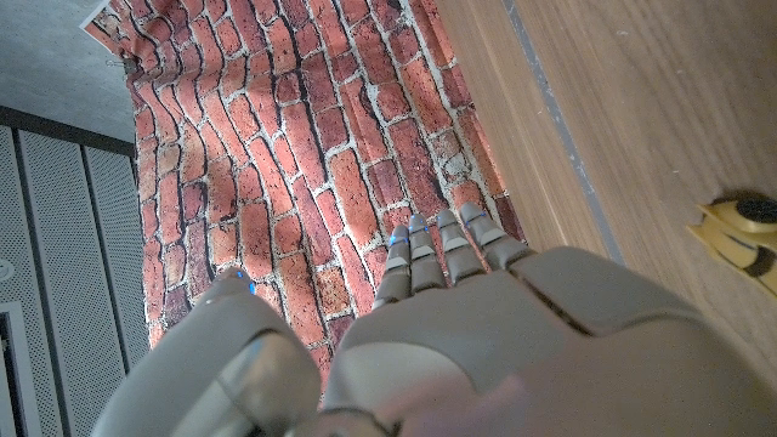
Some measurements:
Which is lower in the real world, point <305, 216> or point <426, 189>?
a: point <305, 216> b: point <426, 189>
b
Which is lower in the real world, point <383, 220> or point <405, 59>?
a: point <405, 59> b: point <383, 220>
a
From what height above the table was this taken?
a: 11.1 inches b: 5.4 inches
b
